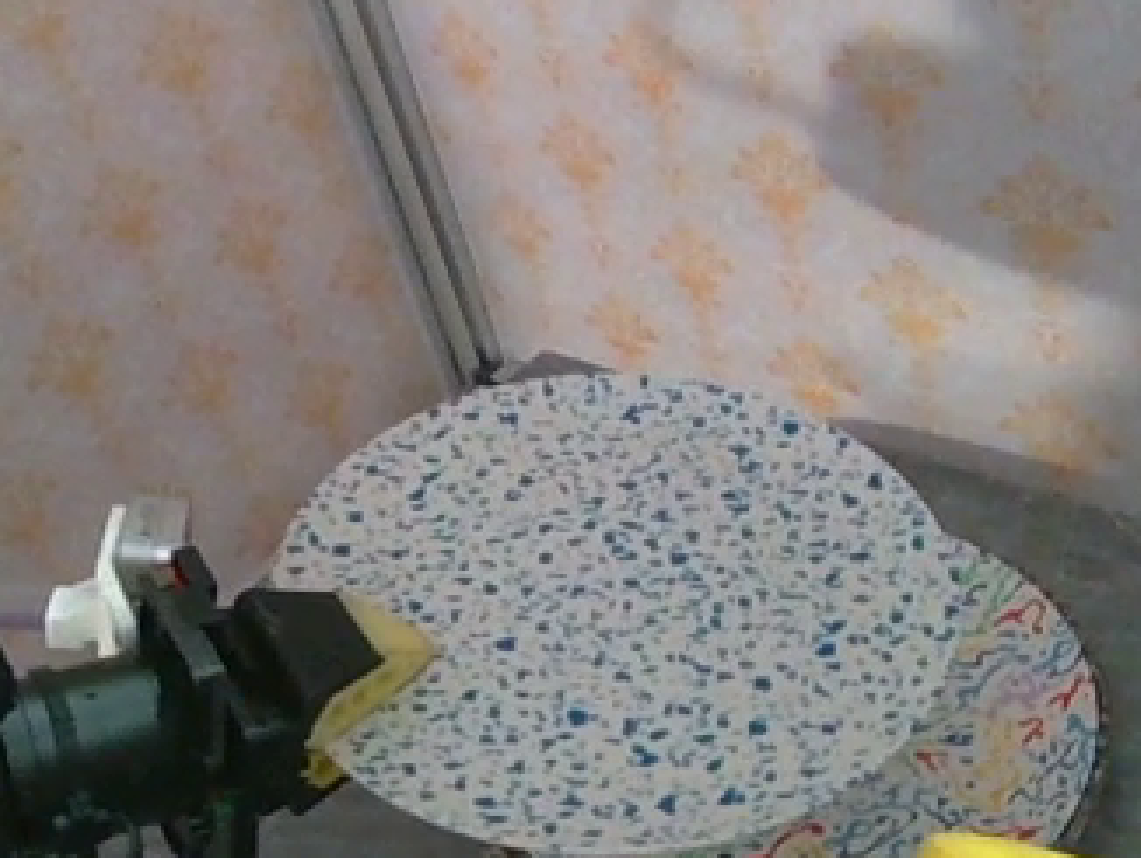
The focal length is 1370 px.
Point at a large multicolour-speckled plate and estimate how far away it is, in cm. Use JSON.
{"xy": [680, 593], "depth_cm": 50.4}
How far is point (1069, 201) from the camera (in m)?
0.592
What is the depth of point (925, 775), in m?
0.546
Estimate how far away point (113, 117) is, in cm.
78.6
